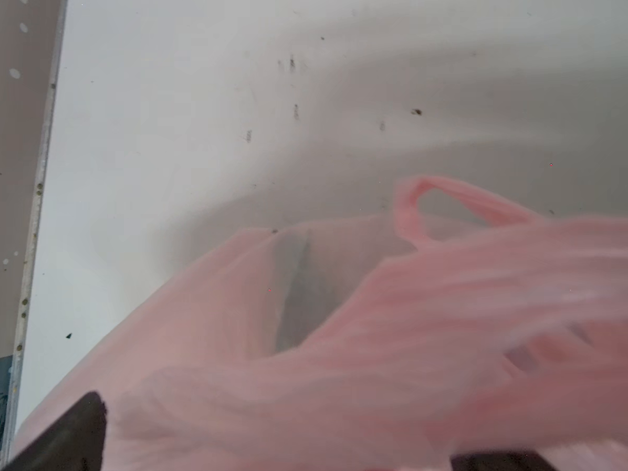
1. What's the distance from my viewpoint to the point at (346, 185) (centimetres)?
Roughly 25.1 cm.
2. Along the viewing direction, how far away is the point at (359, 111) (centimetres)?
Roughly 25.3 cm.
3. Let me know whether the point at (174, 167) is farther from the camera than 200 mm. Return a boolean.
True
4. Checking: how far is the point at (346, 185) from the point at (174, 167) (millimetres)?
Roughly 141 mm.
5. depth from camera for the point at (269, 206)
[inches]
Roughly 10.2 in.
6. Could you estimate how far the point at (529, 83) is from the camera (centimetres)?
Roughly 23.4 cm.
